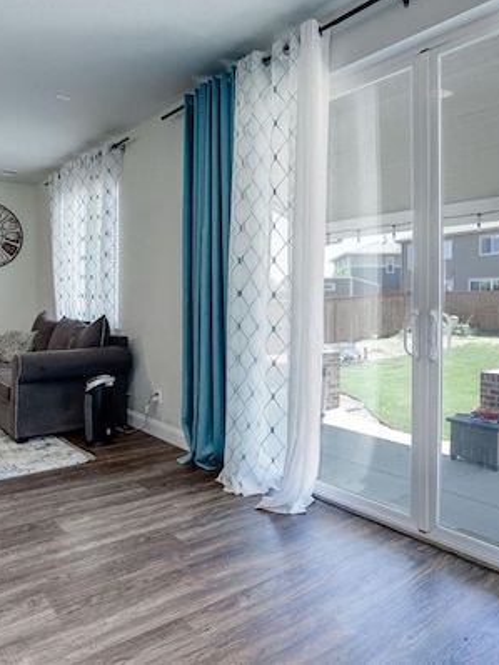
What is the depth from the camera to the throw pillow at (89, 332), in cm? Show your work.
Opposite edges: (72, 347), (109, 326)
True size across the view ≈ 36.0 cm
Apparent size = √((109 - 72)² + (347 - 326)²) = 43 px
Focal length ≈ 540 px
Depth = focal length × true size / apparent size = 540 × 36.0 / 43 = 452.1 cm
